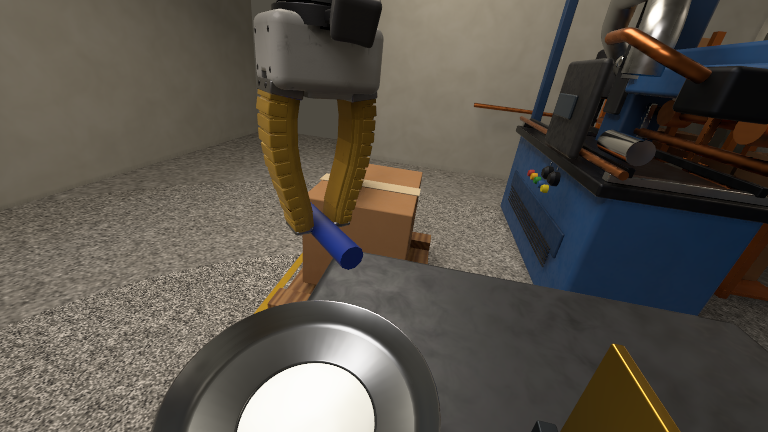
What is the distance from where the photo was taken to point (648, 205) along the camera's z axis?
5.032 feet

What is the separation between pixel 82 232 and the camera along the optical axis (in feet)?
7.48

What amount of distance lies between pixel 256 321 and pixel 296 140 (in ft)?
1.34

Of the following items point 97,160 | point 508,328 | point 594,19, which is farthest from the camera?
point 594,19

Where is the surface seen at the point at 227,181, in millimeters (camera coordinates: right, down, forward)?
(-1734, -382, 3451)

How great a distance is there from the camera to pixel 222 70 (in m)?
4.56

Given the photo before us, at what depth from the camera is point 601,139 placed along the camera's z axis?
1663 millimetres

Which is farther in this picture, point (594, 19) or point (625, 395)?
point (594, 19)

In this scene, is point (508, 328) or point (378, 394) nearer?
point (378, 394)

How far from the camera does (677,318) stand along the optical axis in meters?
0.77

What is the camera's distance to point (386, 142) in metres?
4.80

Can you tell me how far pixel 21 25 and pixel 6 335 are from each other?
7.846 feet

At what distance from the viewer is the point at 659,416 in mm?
189

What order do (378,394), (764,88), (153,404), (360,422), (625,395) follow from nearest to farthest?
(625,395)
(360,422)
(378,394)
(153,404)
(764,88)

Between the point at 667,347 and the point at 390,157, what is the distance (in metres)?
4.41

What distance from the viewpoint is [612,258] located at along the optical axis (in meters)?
1.67

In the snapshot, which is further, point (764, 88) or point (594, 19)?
point (594, 19)

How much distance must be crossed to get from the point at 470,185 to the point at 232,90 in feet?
12.82

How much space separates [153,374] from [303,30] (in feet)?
5.65

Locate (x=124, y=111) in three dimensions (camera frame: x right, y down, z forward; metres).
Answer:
(-2.698, -1.087, 3.240)

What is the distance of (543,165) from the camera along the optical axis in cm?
249.0

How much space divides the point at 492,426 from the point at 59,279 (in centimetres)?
247.3

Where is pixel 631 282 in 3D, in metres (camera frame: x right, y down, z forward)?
(1.358, 0.365, 1.710)
